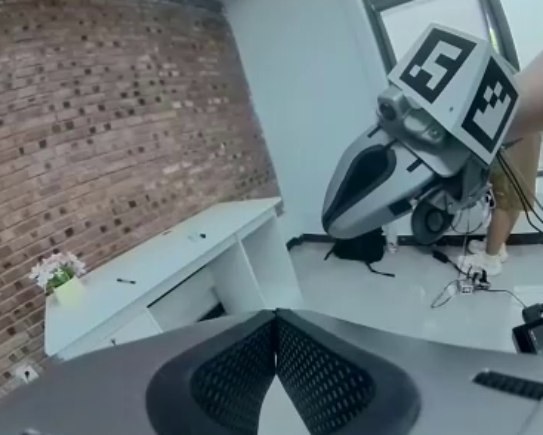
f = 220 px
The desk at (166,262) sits 34.3 inches from the camera.
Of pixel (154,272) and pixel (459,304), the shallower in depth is pixel (154,272).
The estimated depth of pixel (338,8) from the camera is 46.3 inches.
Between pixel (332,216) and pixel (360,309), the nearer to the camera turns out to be pixel (332,216).
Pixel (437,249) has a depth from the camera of 55.1 inches.
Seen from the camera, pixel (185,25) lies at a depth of 53.6 inches.
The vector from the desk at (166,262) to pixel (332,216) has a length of 33.7 inches.
